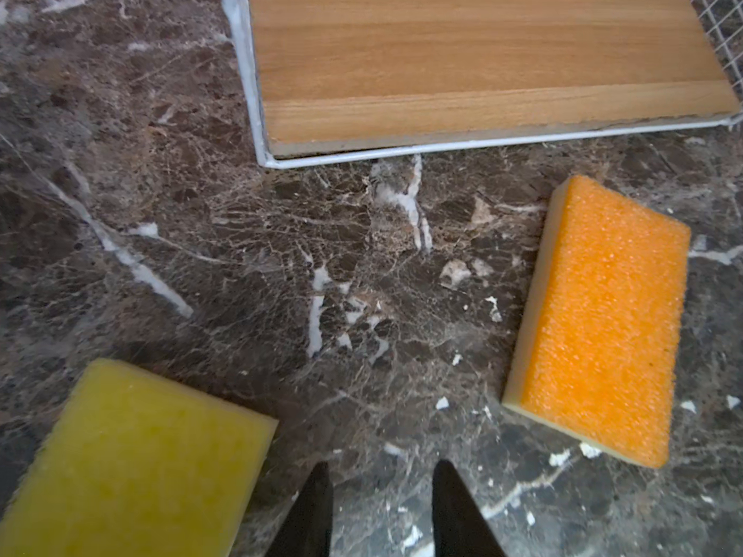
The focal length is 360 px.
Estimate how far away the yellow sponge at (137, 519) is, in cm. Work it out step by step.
True size ≈ 6.9 cm
Opposite edges: (25, 477), (228, 554)
Size in the image = √((228 - 25)² + (554 - 477)²) = 217 px
Depth = focal length × true size / size in the image = 360 × 6.9 / 217 = 11.4 cm
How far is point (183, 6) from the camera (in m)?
0.194
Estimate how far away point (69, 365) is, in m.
0.144
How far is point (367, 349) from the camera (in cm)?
16.5
